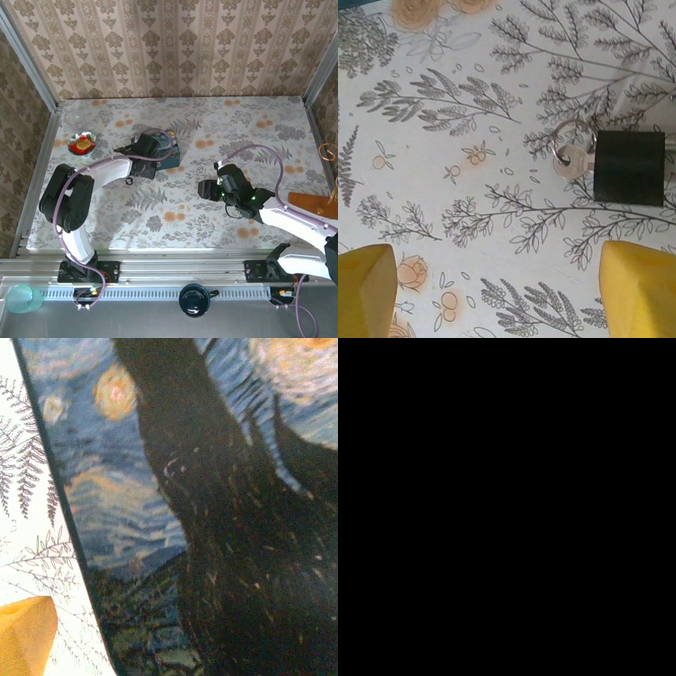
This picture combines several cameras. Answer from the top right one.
Along the approach axis only, how far from the fingertips to the key at [571, 158] (centimetres)? Number only. 9.1
Depth estimate for the padlock at [629, 166], please. Measure in centimetres. Number only. 16.2
Tell me whether the padlock at [629, 166] is left or right of the end effector. right
Could you work out how far sideways the hand must move to line up with the key at [571, 158] (centimetres)? Number only. Positive means right. +3.7
